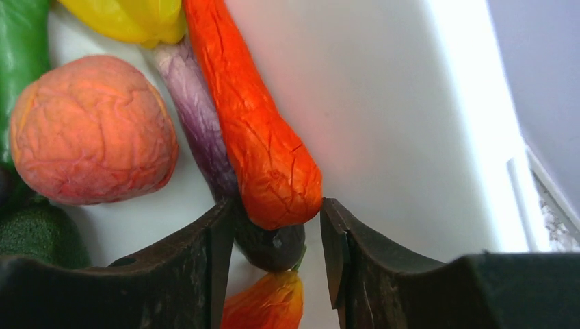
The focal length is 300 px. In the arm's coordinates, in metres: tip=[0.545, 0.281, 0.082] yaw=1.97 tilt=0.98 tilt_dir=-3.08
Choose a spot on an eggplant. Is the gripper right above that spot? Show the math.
Eggplant: at (271, 248)
Going straight down, the gripper lands at: (278, 203)
Gap right in the picture ≈ 0.004 m
Gap up in the picture ≈ -0.028 m
Picture right, in the arm's axes = (cos(yaw), sin(yaw)) = (cos(1.97), sin(1.97)) = (-0.389, 0.921)
Picture up, in the arm's axes = (-sin(yaw), cos(yaw)) = (-0.921, -0.389)
Move = gap right · picture right + gap up · picture up = 0.004 · (-0.389, 0.921) + (-0.028) · (-0.921, -0.389) = (0.024, 0.015) m
New position = tip + move = (0.545, 0.281) + (0.024, 0.015) = (0.569, 0.296) m
Length of the move = √(0.024² + 0.015²) = 0.028 m
Lined up (within 0.02 m)? 0.028 ≥ 0.02, so no
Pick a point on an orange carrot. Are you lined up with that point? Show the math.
Orange carrot: at (278, 174)
Going straight down, the gripper lands at: (278, 203)
Gap right in the picture ≈ -0.006 m
Gap up in the picture ≈ 0.014 m
Picture right, in the arm's axes = (cos(yaw), sin(yaw)) = (cos(1.97), sin(1.97)) = (-0.389, 0.921)
Picture up, in the arm's axes = (-sin(yaw), cos(yaw)) = (-0.921, -0.389)
Move = gap right · picture right + gap up · picture up = -0.006 · (-0.389, 0.921) + 0.014 · (-0.921, -0.389) = (-0.011, -0.011) m
New position = tip + move = (0.545, 0.281) + (-0.011, -0.011) = (0.534, 0.270) m
Length of the move = √((-0.011)² + (-0.011)²) = 0.016 m
Lined up (within 0.02 m)? 0.016 < 0.02, so yes
